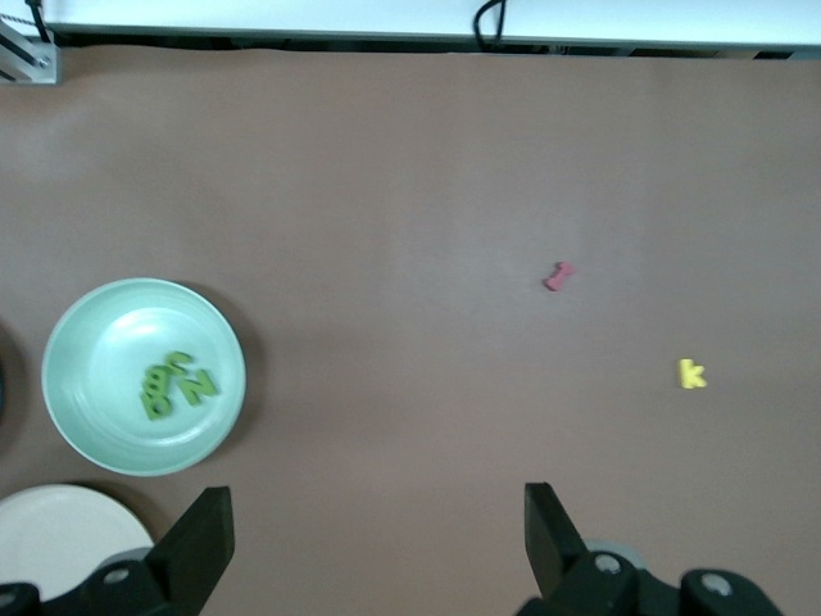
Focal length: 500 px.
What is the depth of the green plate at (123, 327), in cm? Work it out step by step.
Physical size: about 19.8 cm
Edge pixels: (42, 377), (244, 377)
Apparent size = 244 - 42 = 202 px
Distance = focal length * physical size / apparent size = 500 * 19.8 / 202 = 49.0 cm
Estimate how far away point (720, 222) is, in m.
0.555
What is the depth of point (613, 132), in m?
0.547
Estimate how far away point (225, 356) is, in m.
0.519
